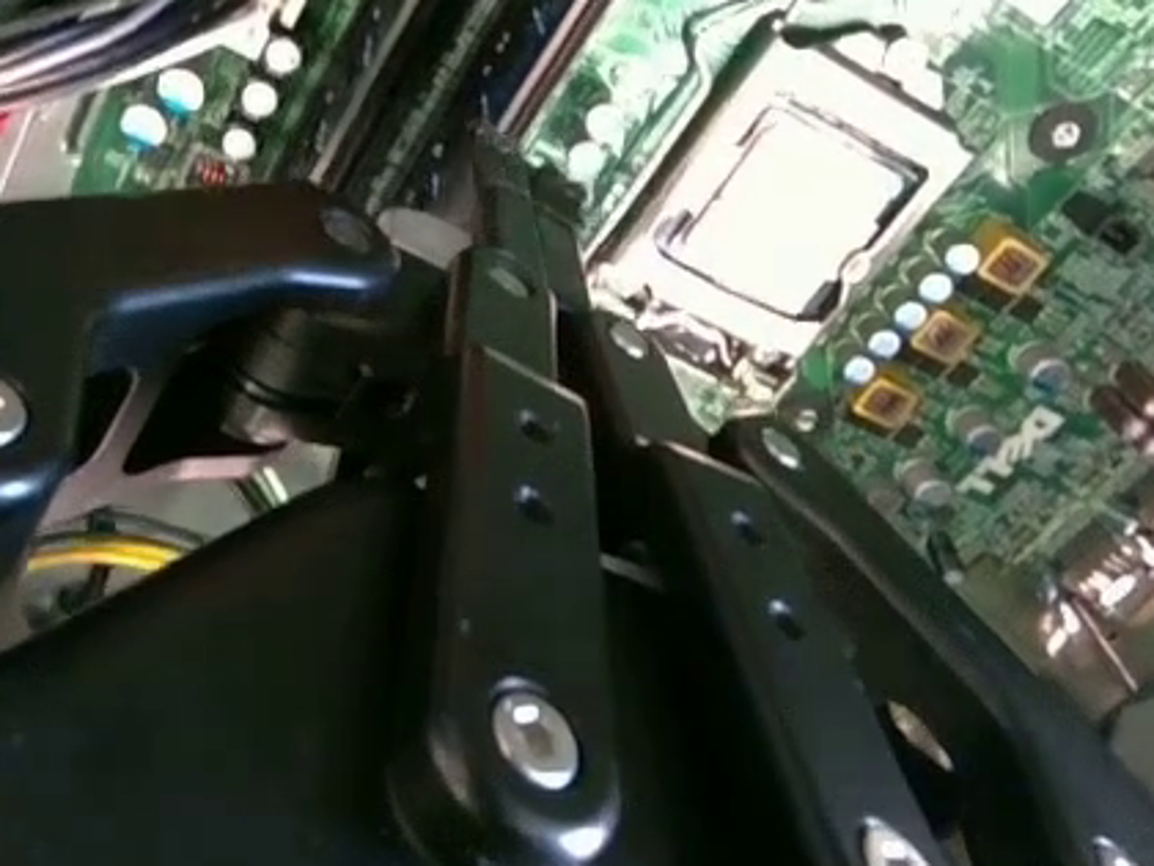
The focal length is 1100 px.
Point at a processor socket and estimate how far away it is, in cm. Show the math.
Location: (811, 163)
Edges: (702, 319), (876, 75)
Span in pixels = √((876 − 702)² + (319 − 75)²) = 300 px
Actual span ≈ 5.4 cm
Distance from the camera = focal length × actual span / span in pixels = 1100 × 5.4 / 300 = 19.8 cm
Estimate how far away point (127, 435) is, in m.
0.098
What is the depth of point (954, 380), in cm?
22.4
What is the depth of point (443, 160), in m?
0.189
